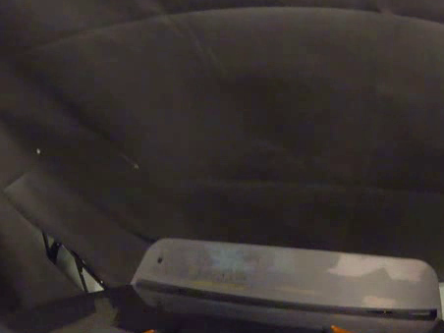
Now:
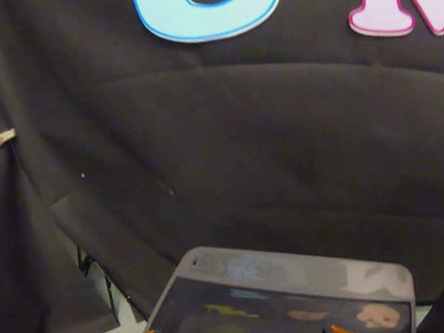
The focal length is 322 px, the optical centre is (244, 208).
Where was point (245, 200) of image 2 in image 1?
[222, 174]
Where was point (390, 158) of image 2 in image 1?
[398, 124]
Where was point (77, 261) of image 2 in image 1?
[44, 249]
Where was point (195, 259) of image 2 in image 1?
[161, 256]
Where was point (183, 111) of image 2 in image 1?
[143, 69]
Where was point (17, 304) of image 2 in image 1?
out of view
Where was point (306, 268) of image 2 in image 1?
[308, 273]
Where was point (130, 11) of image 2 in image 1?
out of view
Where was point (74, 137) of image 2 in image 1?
[23, 109]
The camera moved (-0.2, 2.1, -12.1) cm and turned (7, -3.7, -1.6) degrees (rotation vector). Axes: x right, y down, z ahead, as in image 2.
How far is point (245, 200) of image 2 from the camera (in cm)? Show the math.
In image 1: (222, 174)
Lens distortion: too large to triangulate
Depth by eye ≈ 76.5 cm
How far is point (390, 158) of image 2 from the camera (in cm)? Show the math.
In image 1: (398, 124)
Lens distortion: too large to triangulate
Depth by eye ≈ 60.0 cm
